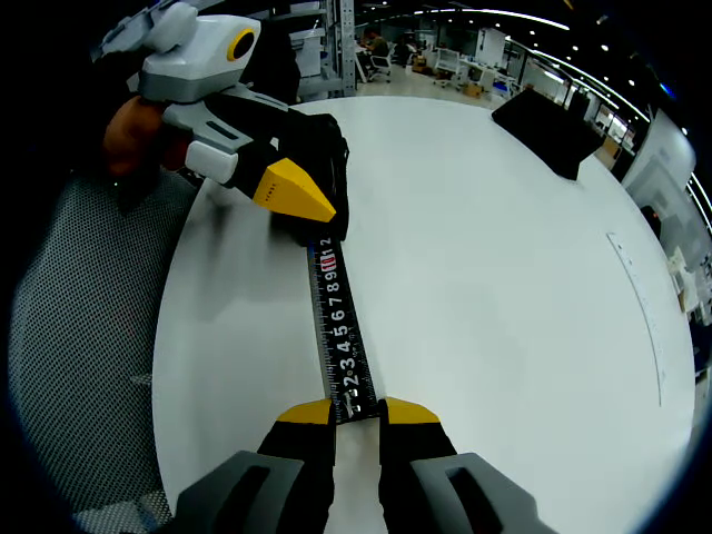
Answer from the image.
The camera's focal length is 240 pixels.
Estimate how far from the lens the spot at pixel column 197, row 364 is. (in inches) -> 5.4
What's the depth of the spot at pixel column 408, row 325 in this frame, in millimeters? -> 152
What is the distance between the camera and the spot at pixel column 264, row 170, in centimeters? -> 12.0
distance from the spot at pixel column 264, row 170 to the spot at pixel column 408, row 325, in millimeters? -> 134
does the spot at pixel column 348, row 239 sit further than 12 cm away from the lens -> Yes.
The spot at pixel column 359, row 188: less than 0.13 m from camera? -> No.
